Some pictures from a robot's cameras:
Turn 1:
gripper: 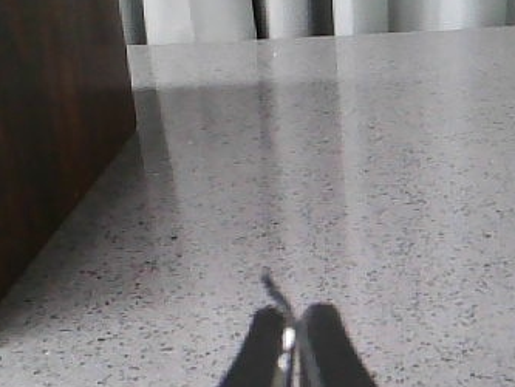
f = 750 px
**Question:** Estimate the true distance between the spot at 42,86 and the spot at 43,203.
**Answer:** 0.056 meters

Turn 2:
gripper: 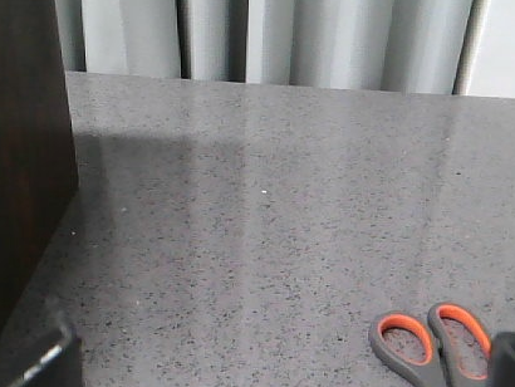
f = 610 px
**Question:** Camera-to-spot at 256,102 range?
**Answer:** 0.693 meters

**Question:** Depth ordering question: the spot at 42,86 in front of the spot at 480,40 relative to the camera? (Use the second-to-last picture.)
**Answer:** yes

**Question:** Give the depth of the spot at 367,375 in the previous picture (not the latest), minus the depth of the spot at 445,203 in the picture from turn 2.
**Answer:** -0.439 meters

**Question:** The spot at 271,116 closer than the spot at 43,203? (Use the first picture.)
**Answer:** no

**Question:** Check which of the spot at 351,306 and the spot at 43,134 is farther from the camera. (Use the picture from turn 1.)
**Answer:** the spot at 43,134

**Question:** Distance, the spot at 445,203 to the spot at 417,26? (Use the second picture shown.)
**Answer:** 0.261 meters

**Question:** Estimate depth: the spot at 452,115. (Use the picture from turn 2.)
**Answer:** 0.684 meters

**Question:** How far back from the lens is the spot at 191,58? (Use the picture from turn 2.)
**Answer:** 0.728 meters

